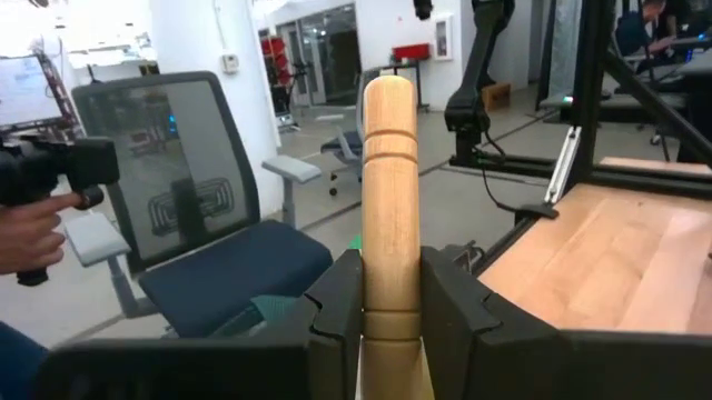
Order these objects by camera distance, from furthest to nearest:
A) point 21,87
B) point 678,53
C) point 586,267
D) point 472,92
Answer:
point 21,87 → point 678,53 → point 472,92 → point 586,267

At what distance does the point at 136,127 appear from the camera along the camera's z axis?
3.775 ft

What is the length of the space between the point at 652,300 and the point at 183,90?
1.349 m

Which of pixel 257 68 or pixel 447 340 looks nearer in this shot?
pixel 447 340

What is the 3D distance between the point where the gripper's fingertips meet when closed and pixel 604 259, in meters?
0.469

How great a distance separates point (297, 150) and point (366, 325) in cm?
455.2

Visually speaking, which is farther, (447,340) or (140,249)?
(140,249)

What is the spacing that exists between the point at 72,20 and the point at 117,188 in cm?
432.8

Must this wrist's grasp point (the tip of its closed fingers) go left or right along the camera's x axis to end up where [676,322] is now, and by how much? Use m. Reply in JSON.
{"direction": "right", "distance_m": 0.306}

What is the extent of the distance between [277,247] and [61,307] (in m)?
1.730

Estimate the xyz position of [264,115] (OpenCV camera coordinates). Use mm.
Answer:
(-687, -683, 2787)

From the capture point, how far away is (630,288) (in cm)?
40.1

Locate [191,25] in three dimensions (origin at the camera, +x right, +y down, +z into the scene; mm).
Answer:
(-1023, -1134, 2272)

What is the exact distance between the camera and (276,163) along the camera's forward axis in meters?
1.256

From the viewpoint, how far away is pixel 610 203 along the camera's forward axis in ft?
1.943

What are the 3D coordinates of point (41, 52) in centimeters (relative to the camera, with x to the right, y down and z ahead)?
(-345.1, -167.0, 396.0)

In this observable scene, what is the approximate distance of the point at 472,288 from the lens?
0.077m

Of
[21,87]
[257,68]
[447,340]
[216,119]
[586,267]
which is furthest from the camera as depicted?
[21,87]

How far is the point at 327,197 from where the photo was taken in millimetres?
3092

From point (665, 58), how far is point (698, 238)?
394.4 cm

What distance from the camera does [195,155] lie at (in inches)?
50.30

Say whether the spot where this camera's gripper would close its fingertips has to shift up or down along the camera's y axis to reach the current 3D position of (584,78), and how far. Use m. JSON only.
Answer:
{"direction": "up", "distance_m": 0.234}

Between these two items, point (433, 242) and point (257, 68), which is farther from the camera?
point (257, 68)

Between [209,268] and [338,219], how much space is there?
1.578 m

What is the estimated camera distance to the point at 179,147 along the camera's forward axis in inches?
48.93

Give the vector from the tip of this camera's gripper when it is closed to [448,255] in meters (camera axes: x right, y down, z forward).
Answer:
(0.100, 0.041, 0.306)

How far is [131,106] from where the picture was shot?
1141 millimetres
